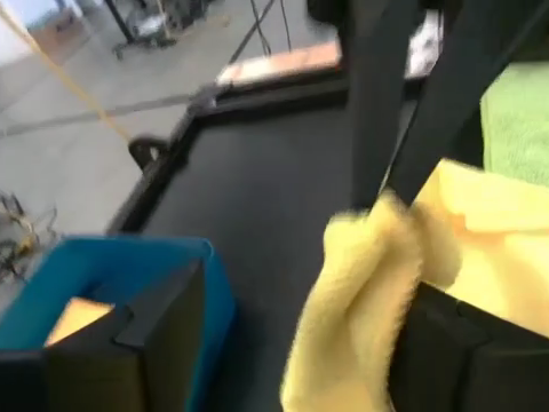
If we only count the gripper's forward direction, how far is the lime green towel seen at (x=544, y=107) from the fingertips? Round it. Roughly 24 cm.
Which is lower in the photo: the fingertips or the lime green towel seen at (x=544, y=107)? The fingertips.
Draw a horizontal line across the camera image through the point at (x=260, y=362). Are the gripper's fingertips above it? Yes.
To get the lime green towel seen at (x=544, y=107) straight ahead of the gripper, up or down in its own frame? Up.
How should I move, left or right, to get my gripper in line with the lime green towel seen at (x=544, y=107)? Right.
